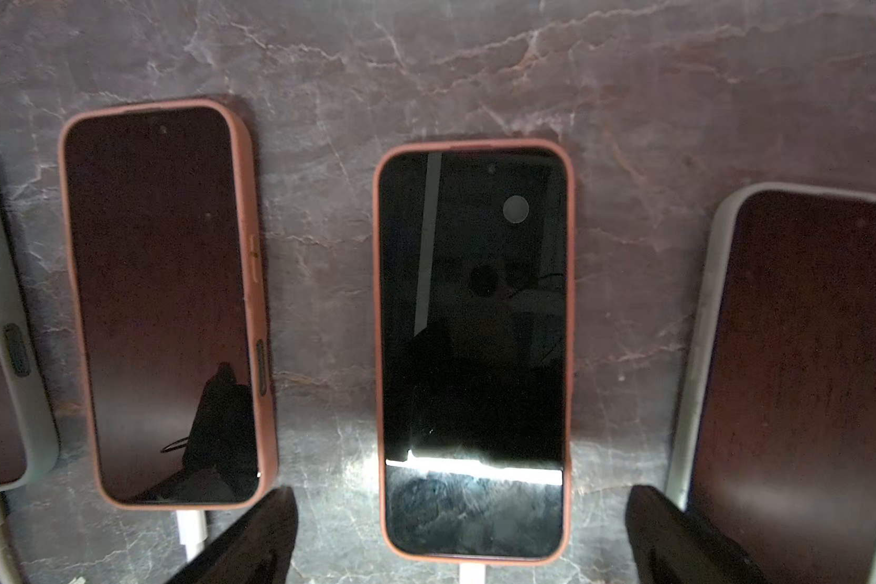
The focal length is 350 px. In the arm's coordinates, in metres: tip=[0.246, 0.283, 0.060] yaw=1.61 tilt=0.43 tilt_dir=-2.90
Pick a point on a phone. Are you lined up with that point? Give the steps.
Phone: at (156, 162)
Spot straight below the gripper: (467, 445)
Offset right in the image ≈ -0.121 m
Offset up in the image ≈ 0.101 m
Image right, in the arm's axes = (cos(yaw), sin(yaw)) = (cos(1.61), sin(1.61)) = (-0.039, 0.999)
Image up, in the arm's axes = (-sin(yaw), cos(yaw)) = (-0.999, -0.039)
Move = offset right × image right + offset up × image up = -0.121 × (-0.039, 0.999) + 0.101 × (-0.999, -0.039) = (-0.096, -0.125) m
Goal = tip + move = (0.246, 0.283) + (-0.096, -0.125) = (0.150, 0.158) m
Distance to move = √((-0.096)² + (-0.125)²) = 0.158 m
Lined up (within 0.02 m)? 0.158 ≥ 0.02, so no
